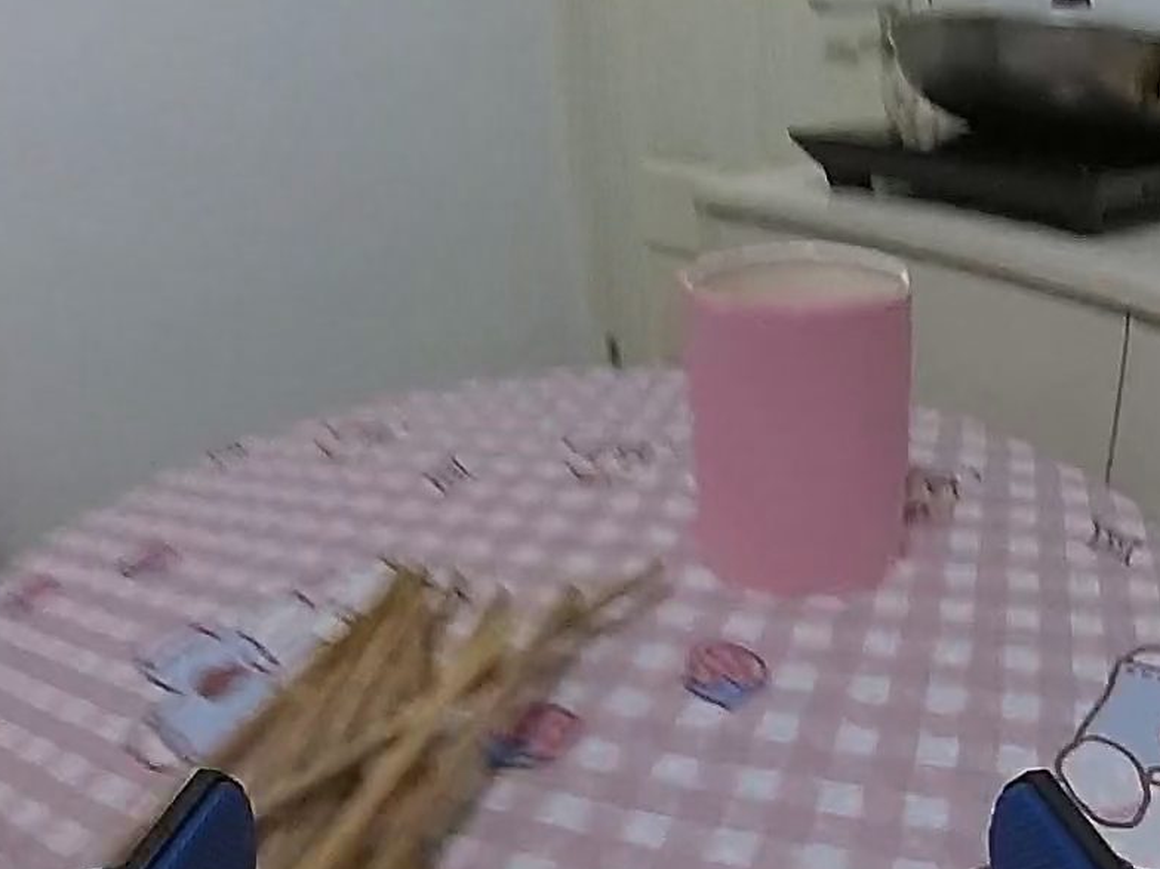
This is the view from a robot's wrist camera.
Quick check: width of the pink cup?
7.4 cm

